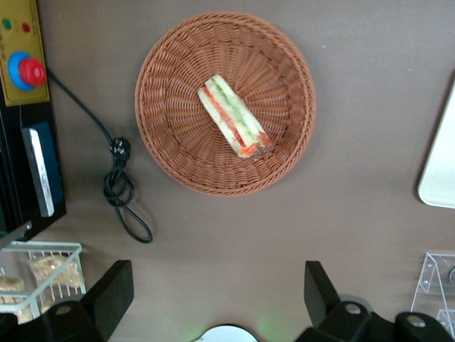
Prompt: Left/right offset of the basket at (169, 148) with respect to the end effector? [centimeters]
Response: I'd say 11.7 cm to the left.

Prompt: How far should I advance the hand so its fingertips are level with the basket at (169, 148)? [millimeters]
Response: Around 373 mm forward.

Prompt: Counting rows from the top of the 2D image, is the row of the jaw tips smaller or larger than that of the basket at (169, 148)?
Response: The row number is larger for the jaw tips.

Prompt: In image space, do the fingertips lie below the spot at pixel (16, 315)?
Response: No.

